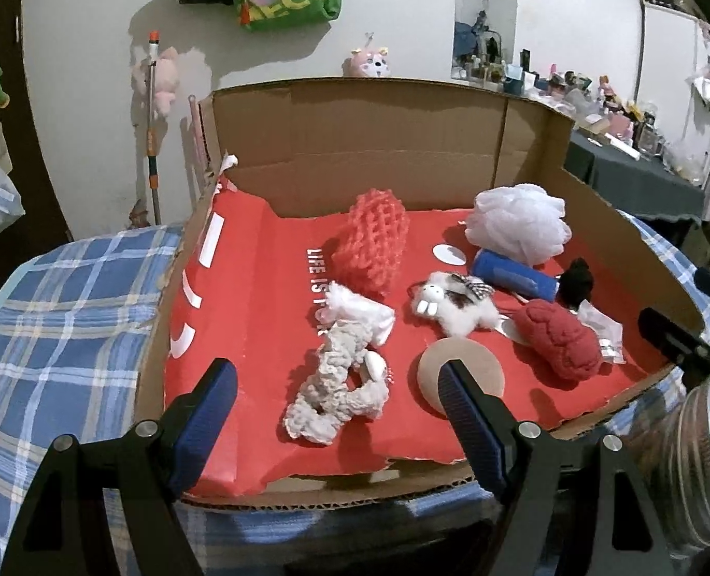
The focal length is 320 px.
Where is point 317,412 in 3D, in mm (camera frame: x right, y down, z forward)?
(-18, 62, 150)

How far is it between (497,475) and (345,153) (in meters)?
0.271

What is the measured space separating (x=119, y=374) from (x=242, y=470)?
112mm

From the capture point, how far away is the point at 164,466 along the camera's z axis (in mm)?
59

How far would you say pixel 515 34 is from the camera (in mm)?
867

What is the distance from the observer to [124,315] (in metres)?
0.202

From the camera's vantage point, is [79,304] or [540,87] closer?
[79,304]

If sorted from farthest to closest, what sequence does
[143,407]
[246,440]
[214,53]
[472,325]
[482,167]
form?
[214,53] > [482,167] > [472,325] > [246,440] > [143,407]

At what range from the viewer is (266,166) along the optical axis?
26.5cm

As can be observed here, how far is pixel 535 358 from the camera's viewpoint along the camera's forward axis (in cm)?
19.1

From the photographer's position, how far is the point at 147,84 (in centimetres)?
70.2

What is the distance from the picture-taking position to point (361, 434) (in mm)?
153

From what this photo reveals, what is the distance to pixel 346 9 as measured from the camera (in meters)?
0.765

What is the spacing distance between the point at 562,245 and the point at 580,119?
0.987m

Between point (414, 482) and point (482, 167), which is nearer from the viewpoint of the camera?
point (414, 482)

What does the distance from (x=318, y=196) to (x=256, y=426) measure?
219 mm

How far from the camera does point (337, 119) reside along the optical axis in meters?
0.249

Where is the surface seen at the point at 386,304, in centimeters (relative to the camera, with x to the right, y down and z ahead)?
(2.2, 1.1, 22.3)

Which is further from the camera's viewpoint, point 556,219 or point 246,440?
point 556,219

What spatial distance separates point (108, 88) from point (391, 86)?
3.857ft

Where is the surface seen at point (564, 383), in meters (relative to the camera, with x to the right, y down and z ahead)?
(0.141, 0.065, 0.175)

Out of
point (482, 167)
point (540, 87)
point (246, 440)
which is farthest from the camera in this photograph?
point (540, 87)

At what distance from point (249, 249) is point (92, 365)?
0.152m
